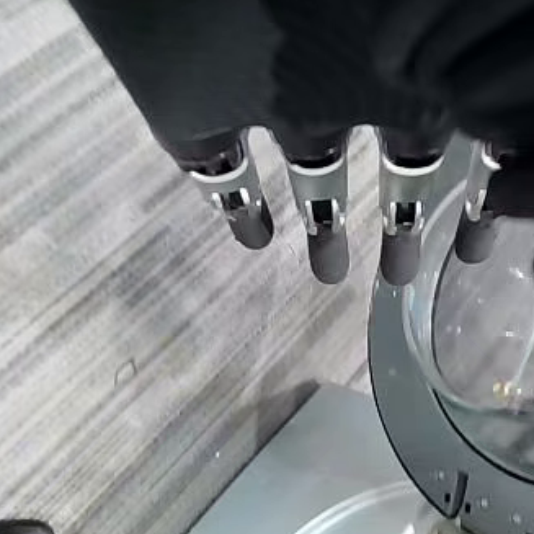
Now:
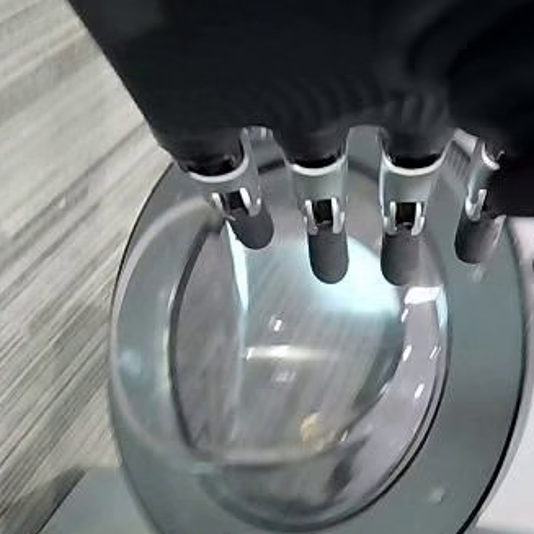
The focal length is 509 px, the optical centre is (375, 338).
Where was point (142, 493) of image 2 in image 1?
[390, 418]
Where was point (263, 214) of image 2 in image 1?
on the gripper
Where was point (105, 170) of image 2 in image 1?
hidden
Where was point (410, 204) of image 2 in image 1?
on the gripper
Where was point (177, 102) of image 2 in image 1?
on the gripper
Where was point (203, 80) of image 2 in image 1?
on the gripper
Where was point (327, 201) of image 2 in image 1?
on the gripper
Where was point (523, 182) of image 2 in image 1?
on the gripper
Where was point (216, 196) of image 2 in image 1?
on the gripper
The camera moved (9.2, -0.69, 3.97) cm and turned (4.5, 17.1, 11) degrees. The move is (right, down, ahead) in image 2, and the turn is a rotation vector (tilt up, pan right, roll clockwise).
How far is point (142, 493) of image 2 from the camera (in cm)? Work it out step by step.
Match in image 1: (390, 418)
Lens distortion: small
Without the rotation = (390, 418) rotated by (-4.5, -17.1, -11) degrees = (255, 473)
Parallax in x = 255 − 142 = 113 px
Pixels from centre = 255 − 375 = -120 px
Depth = (focal length × move right − pixels from centre × move ahead) / parallax = (509 × 9.2 − (-120) × 3.97) / 113 = (4682.8 − (-476.4)) / 113 = 5159.2 / 113 = 45.7 cm
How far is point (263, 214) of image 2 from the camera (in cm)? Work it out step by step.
Match in image 1: it moves with the camera, so can't triangulate
Depth ≈ 17.7 cm
